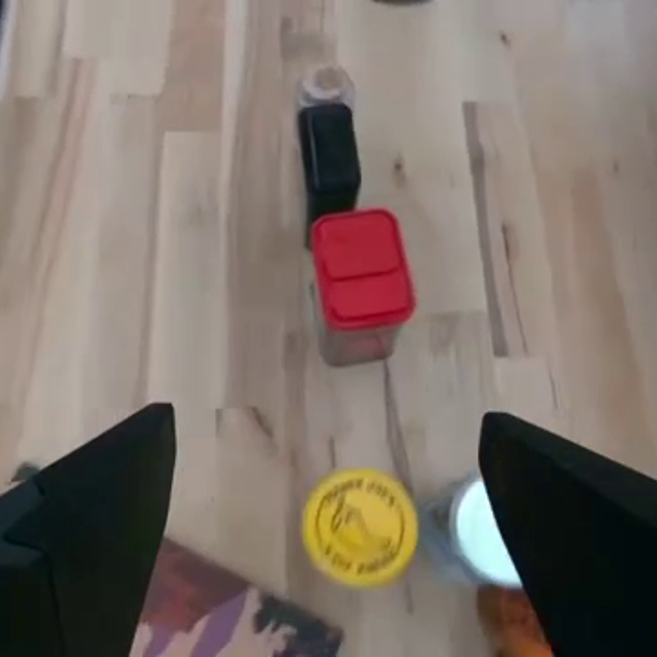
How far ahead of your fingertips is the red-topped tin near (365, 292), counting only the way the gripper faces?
20 centimetres
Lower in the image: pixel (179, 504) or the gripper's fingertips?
pixel (179, 504)
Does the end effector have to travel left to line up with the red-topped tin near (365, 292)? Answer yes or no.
no
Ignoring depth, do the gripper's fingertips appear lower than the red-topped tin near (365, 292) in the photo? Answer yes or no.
yes
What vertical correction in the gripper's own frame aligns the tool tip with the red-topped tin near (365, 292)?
down 3 centimetres
